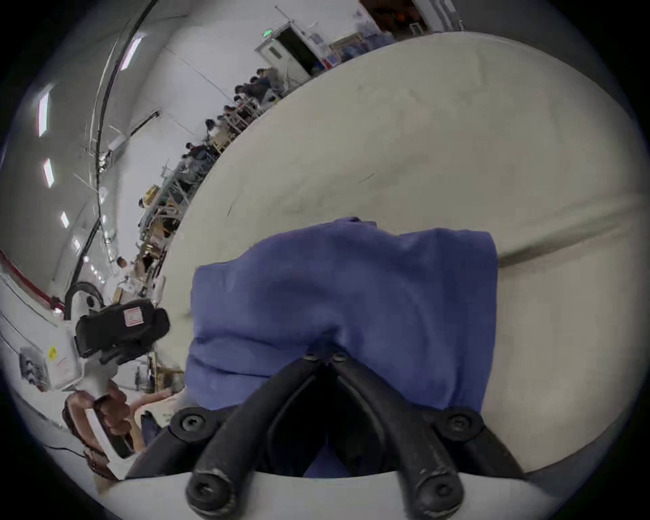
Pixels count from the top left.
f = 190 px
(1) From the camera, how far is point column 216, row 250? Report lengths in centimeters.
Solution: About 33.1 centimeters
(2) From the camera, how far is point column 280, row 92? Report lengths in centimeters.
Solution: About 349.1 centimeters
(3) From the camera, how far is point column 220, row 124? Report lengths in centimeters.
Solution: About 386.3 centimeters
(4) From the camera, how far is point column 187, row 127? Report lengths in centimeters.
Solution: About 531.9 centimeters
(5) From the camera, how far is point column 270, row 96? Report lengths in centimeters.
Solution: About 326.8 centimeters
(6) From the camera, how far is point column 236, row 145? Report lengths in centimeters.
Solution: About 94.8 centimeters
